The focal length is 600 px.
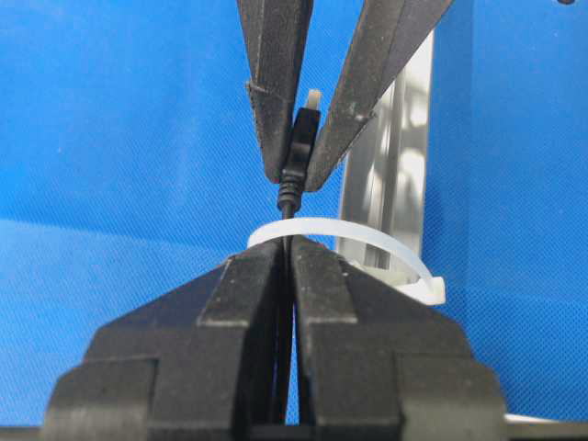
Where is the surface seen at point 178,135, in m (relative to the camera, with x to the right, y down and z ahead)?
(-0.050, -0.042, 0.266)

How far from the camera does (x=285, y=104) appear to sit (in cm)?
13.3

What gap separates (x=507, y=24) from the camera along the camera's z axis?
288 millimetres

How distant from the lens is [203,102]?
273mm

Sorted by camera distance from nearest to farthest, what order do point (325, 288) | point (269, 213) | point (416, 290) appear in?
point (325, 288), point (416, 290), point (269, 213)

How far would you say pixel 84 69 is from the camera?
28.4cm

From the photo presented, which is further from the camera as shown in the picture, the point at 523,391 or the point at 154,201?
the point at 154,201

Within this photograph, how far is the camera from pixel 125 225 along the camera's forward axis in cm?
24.7

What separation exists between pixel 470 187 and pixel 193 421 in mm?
207

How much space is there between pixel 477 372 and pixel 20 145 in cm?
24.6

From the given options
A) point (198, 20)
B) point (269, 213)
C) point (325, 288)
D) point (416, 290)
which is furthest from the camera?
point (198, 20)

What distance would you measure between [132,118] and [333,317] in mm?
208

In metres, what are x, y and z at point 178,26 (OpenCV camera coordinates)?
(-0.055, -0.100, 0.294)

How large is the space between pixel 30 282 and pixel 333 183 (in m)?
0.13

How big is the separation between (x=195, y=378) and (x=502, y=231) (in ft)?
0.64

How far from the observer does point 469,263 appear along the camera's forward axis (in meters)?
0.23

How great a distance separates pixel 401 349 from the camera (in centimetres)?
7.8

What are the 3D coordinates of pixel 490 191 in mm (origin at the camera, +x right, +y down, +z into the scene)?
(83, -16, 249)

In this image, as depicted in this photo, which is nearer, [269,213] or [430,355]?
[430,355]

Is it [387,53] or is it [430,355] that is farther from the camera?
[387,53]

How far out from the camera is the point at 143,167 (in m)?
0.26

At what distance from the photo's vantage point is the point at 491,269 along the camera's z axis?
9.22 inches
